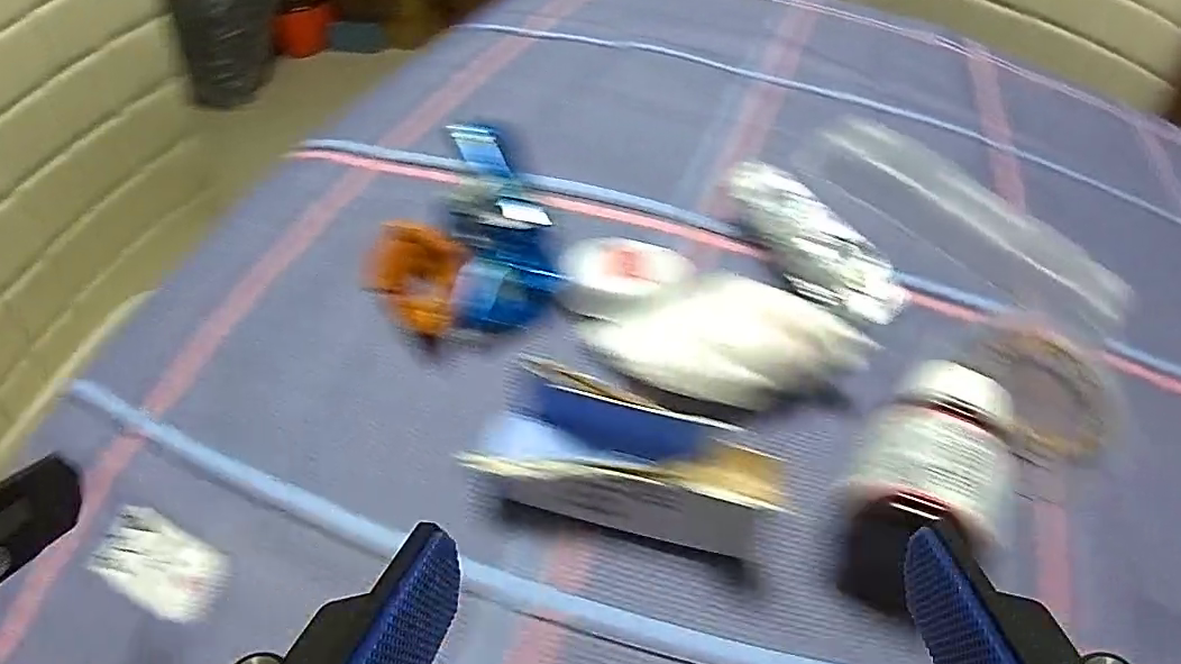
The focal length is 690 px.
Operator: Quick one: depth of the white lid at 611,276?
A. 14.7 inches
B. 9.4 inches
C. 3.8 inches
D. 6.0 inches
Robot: B
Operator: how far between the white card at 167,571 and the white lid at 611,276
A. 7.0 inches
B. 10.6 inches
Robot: A
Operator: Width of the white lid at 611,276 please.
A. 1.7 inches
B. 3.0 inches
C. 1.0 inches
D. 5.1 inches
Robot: A
